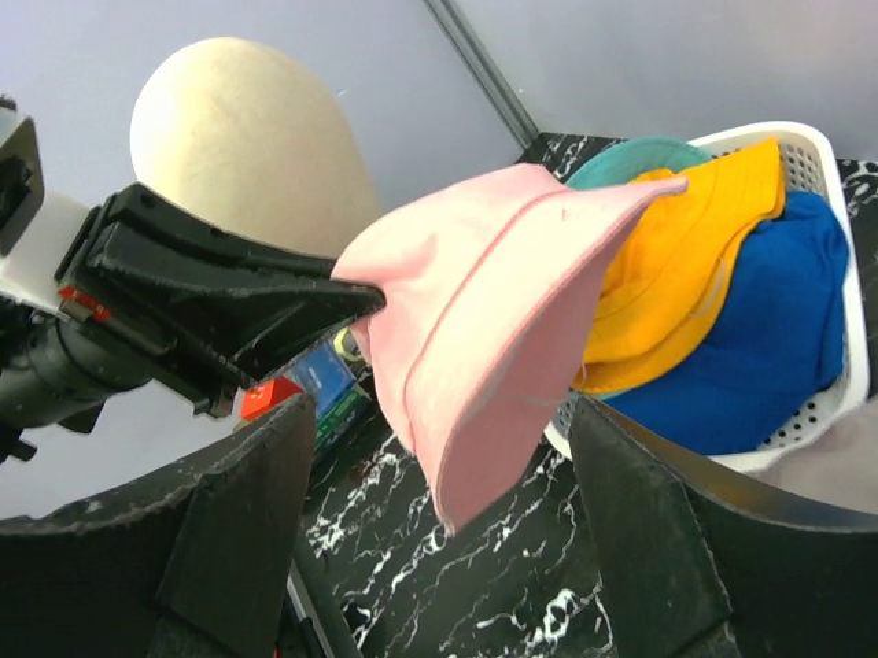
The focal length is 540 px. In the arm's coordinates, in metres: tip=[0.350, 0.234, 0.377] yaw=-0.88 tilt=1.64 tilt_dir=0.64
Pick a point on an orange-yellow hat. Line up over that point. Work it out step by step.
Orange-yellow hat: at (672, 274)
Where the gripper would land: below the picture
Gap right in the picture ≈ 0.069 m
Gap up in the picture ≈ 0.258 m
Picture right, in the arm's axes = (cos(yaw), sin(yaw)) = (cos(-0.88), sin(-0.88)) = (0.637, -0.771)
Picture up, in the arm's axes = (-sin(yaw), cos(yaw)) = (0.771, 0.637)
Move = gap right · picture right + gap up · picture up = 0.069 · (0.637, -0.771) + 0.258 · (0.771, 0.637) = (0.243, 0.111) m
New position = tip + move = (0.350, 0.234) + (0.243, 0.111) = (0.593, 0.345) m
Length of the move = √(0.243² + 0.111²) = 0.267 m
Lined up already (within 0.02 m)? 0.267 ≥ 0.02, so no
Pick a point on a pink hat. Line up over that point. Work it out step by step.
Pink hat: at (480, 315)
Where the gripper would land: below the picture
Gap right in the picture ≈ -0.003 m
Gap up in the picture ≈ 0.067 m
Picture right, in the arm's axes = (cos(yaw), sin(yaw)) = (cos(-0.88), sin(-0.88)) = (0.637, -0.771)
Picture up, in the arm's axes = (-sin(yaw), cos(yaw)) = (0.771, 0.637)
Move = gap right · picture right + gap up · picture up = -0.003 · (0.637, -0.771) + 0.067 · (0.771, 0.637) = (0.050, 0.045) m
New position = tip + move = (0.350, 0.234) + (0.050, 0.045) = (0.400, 0.279) m
Length of the move = √(0.050² + 0.045²) = 0.067 m
Lined up already (within 0.02 m)? 0.067 ≥ 0.02, so no
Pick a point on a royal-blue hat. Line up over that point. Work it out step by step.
Royal-blue hat: at (768, 329)
Where the gripper would land: below the picture
Gap right in the picture ≈ 0.112 m
Gap up in the picture ≈ 0.192 m
Picture right, in the arm's axes = (cos(yaw), sin(yaw)) = (cos(-0.88), sin(-0.88)) = (0.637, -0.771)
Picture up, in the arm's axes = (-sin(yaw), cos(yaw)) = (0.771, 0.637)
Move = gap right · picture right + gap up · picture up = 0.112 · (0.637, -0.771) + 0.192 · (0.771, 0.637) = (0.219, 0.036) m
New position = tip + move = (0.350, 0.234) + (0.219, 0.036) = (0.569, 0.270) m
Length of the move = √(0.219² + 0.036²) = 0.222 m
Lined up already (within 0.02 m)? 0.222 ≥ 0.02, so no
